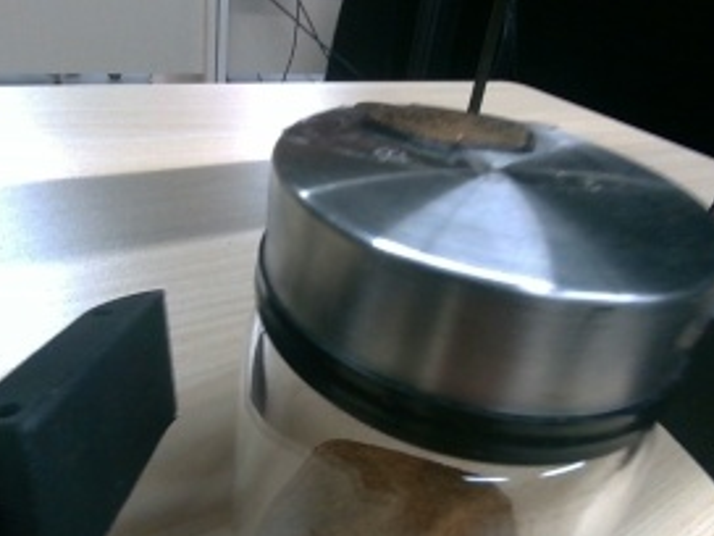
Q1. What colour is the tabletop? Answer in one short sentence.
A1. The tabletop is a light wood colour.

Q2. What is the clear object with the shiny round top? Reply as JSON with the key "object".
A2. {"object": "jar"}

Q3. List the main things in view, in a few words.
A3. Lidded jar, table, black gripper finger, cables

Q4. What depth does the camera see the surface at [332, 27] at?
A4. About 172.2 cm

